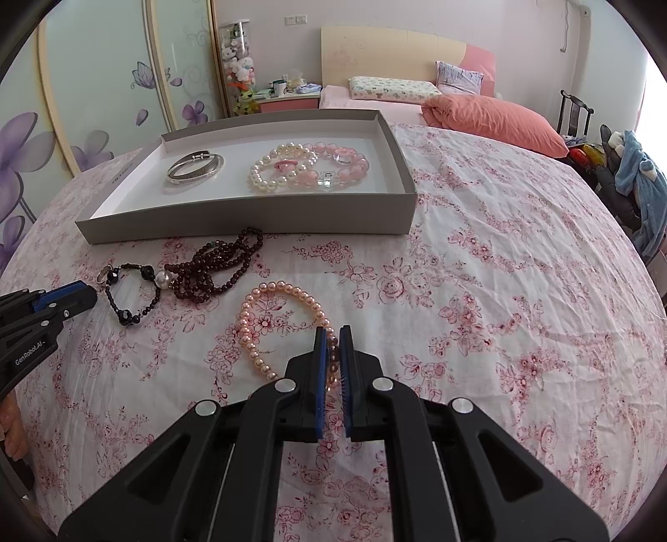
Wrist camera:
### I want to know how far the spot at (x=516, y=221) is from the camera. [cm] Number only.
19.1

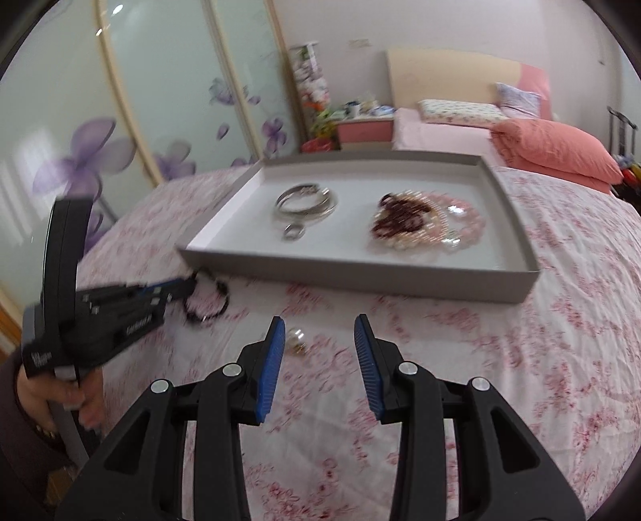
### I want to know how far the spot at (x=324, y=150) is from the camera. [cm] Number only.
184.4

